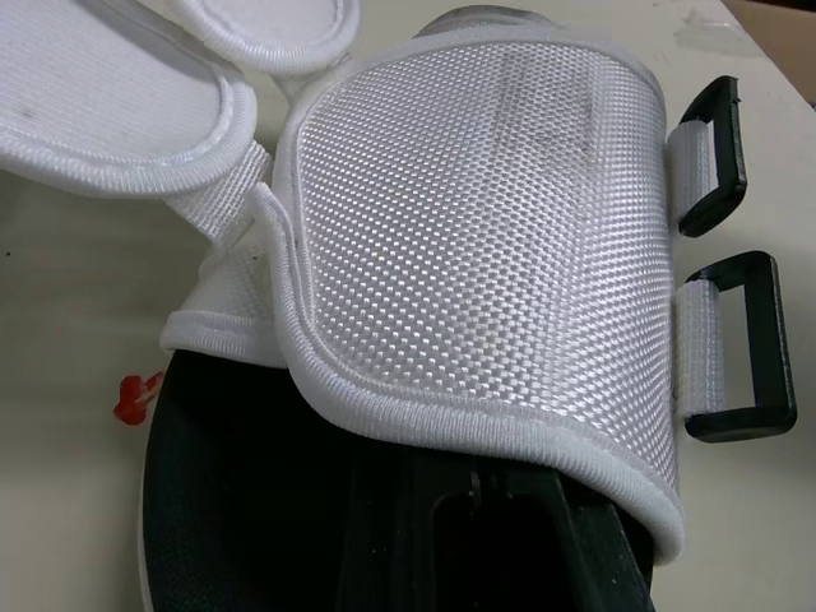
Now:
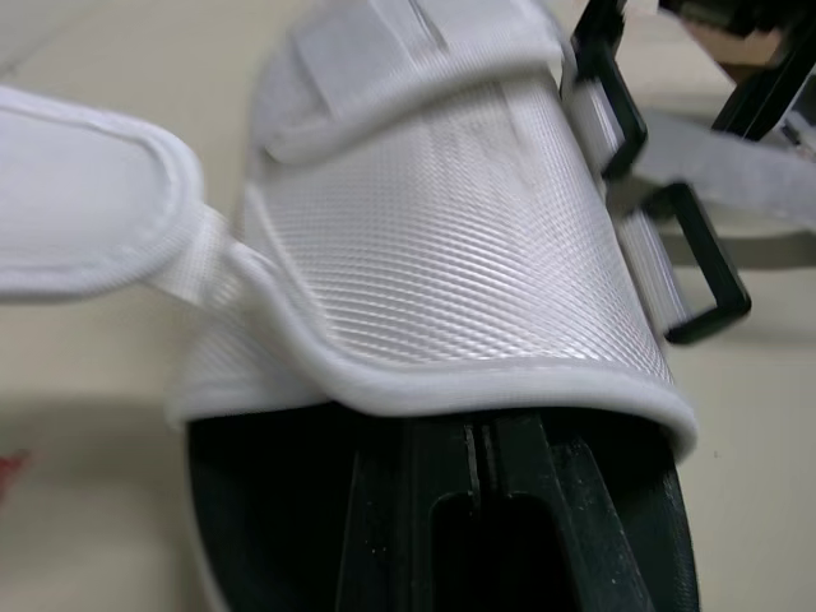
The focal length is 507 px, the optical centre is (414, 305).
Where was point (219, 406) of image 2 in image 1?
moved
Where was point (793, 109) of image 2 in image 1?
out of view
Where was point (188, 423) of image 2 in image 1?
on the gripper
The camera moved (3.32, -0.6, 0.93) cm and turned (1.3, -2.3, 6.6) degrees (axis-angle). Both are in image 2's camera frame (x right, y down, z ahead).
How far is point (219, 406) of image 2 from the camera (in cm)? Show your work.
Match in image 1: it moved, so can't triangulate
Depth ~ 7.9 cm
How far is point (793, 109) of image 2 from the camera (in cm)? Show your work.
Match in image 1: out of view, so can't triangulate
Depth ~ 19.4 cm
